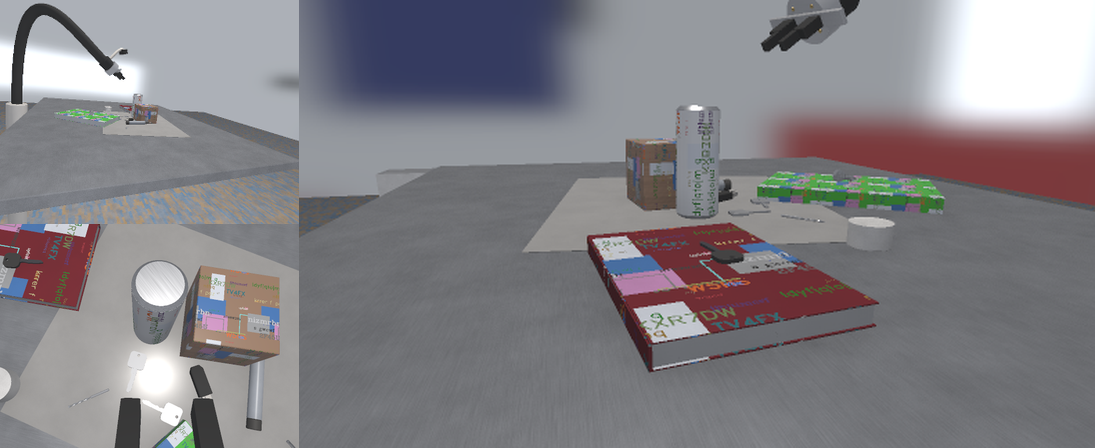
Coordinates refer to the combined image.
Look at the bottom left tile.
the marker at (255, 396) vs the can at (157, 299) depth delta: 97 mm
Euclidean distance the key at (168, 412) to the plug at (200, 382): 59 mm
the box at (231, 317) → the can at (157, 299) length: 97 mm
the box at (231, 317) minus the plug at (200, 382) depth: -55 mm
